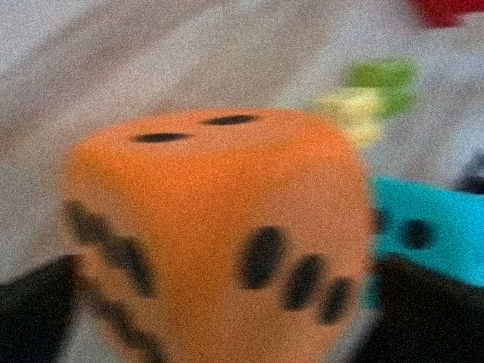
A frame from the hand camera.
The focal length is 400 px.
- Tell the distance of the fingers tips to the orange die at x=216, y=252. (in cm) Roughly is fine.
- roughly 2 cm
